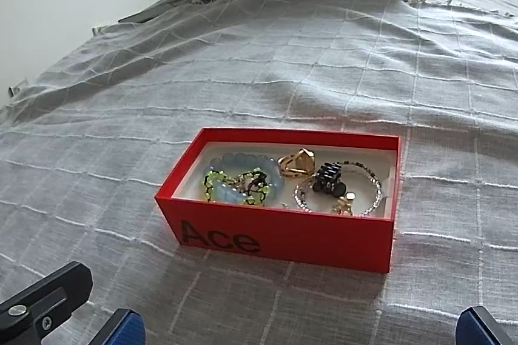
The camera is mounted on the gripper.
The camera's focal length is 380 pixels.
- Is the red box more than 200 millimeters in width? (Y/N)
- N
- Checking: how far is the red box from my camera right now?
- about 259 millimeters
